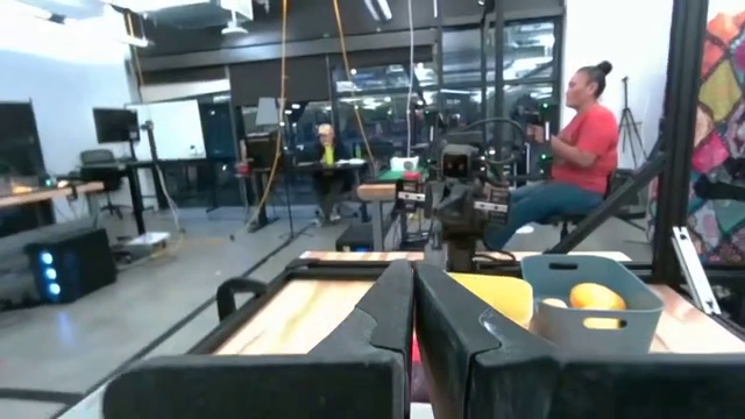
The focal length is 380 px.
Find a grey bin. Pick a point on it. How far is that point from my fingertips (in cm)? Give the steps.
Where the fingertips would meet: pixel (411, 279), depth ≈ 11.0 cm
Grey bin: pixel (554, 272), depth ≈ 62.3 cm
Forward = object depth - fingertip depth = 62.3 - 11.0 = 51.3 cm
Right of the fingertips ≈ 28.6 cm
Down from the fingertips ≈ 7.9 cm
Total distance = √(forward² + right² + down²) = √(51.3² + 28.6² + 7.9²) = 59.3 cm
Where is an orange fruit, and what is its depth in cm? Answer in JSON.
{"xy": [590, 296], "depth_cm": 53.6}
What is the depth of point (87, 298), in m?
2.912
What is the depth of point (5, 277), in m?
2.786
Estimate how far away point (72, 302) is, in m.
2.854
